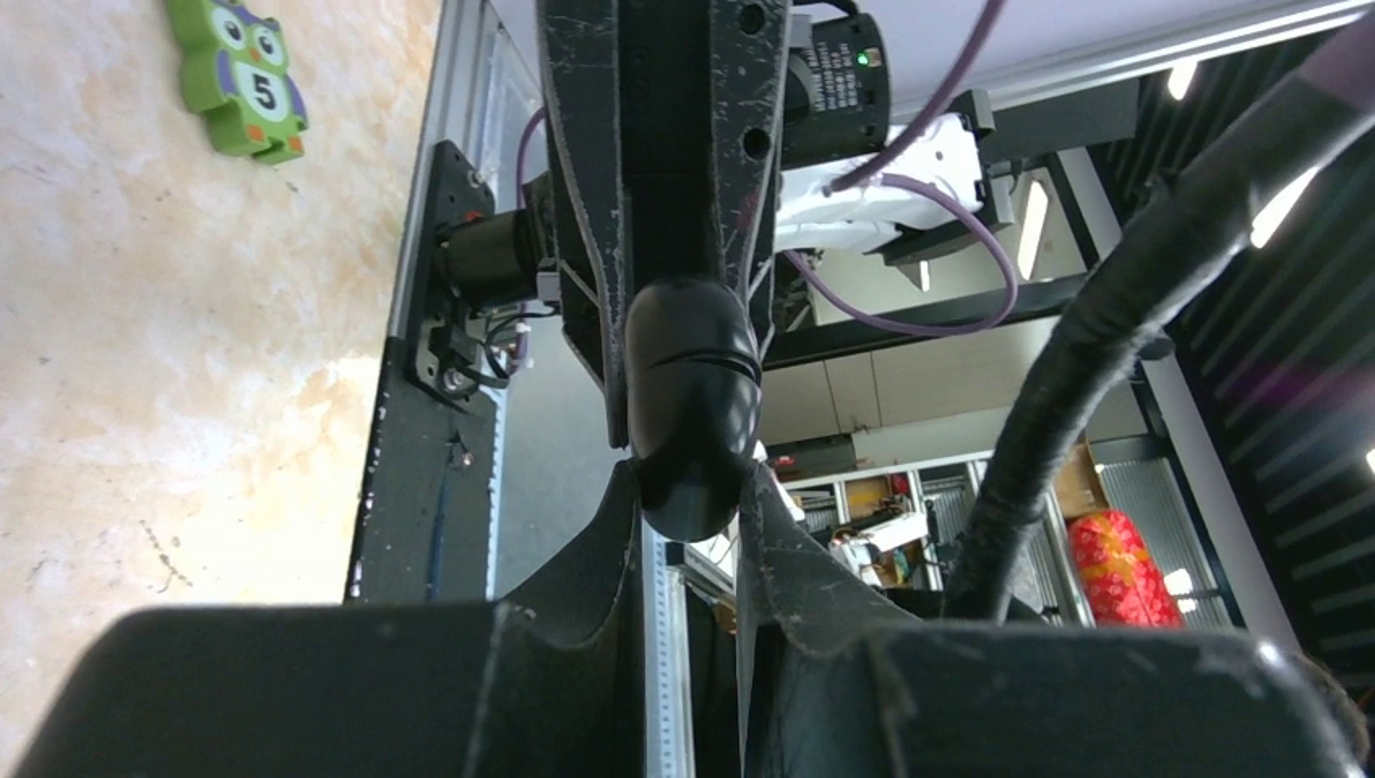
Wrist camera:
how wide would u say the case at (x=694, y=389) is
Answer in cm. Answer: 2.3 centimetres wide.
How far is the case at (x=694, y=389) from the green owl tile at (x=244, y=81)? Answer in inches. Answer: ~12.7 inches
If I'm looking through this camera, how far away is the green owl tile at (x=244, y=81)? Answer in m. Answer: Maybe 0.318 metres.
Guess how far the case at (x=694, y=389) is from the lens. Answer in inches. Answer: 4.6 inches.
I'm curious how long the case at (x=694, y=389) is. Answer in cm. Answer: I'd guess 4.9 centimetres.
